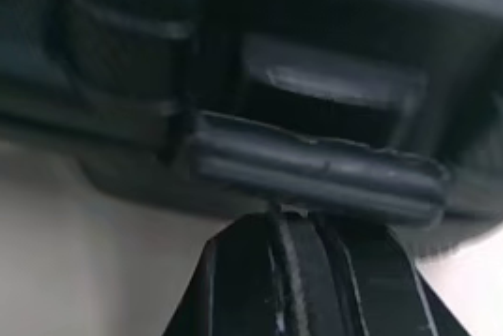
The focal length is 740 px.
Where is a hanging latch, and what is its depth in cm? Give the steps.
Location: (310, 168)
Edge pixels: (196, 101), (407, 148)
Size in the image = sqrt((407 - 196)**2 + (148 - 101)**2) = 216 px
Actual size ~ 2.2 cm
Depth = focal length * actual size / size in the image = 740 * 2.2 / 216 = 7.5 cm
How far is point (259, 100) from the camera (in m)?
0.07
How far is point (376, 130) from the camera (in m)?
0.07
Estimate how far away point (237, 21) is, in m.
0.07
